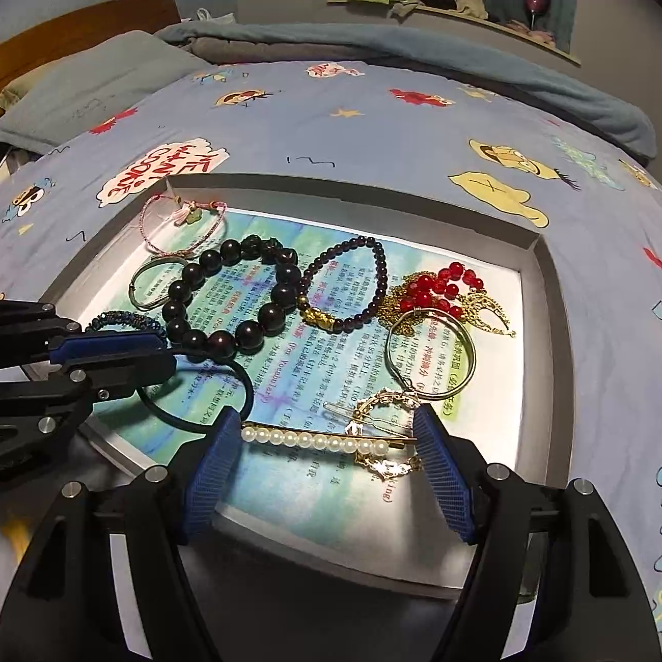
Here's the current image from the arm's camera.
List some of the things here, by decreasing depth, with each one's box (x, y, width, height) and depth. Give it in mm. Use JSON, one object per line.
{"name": "red bead bracelet", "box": [399, 261, 85, 57], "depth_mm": 168}
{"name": "black bead bracelet", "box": [162, 235, 139, 128], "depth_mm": 147}
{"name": "silver bangle", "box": [384, 308, 92, 93], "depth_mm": 141}
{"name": "black hair tie", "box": [135, 349, 120, 85], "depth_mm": 132}
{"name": "gold hair claw", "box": [323, 388, 98, 94], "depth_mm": 118}
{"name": "printed paper sheet", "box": [85, 210, 437, 378], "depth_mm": 111}

